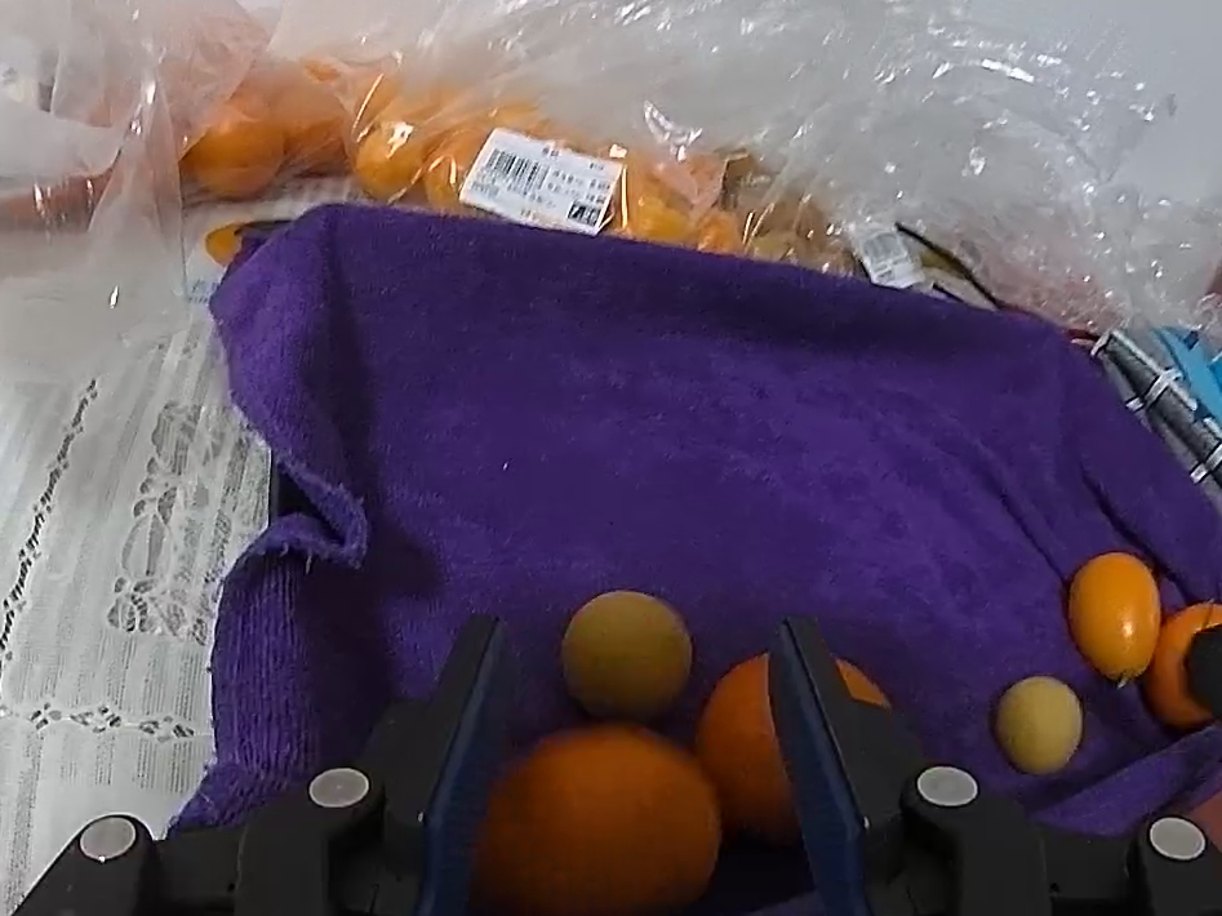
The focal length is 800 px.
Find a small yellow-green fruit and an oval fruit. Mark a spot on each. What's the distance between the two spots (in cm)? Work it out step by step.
Small yellow-green fruit: pixel (626, 653), depth ≈ 14.9 cm
Oval fruit: pixel (1114, 612), depth ≈ 20.9 cm
Offset across the image ≈ 14.9 cm
Depth offset = 20.9 - 14.9 = 6.0 cm
Total distance = √(offset across the image² + depth offset²) = √(14.9² + 6.0²) = 16.1 cm
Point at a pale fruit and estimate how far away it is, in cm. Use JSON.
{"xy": [1039, 721], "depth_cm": 17.1}
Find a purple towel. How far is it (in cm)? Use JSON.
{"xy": [656, 417], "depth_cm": 24.3}
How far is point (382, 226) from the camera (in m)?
0.217
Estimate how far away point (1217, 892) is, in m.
0.054
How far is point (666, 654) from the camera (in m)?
0.151
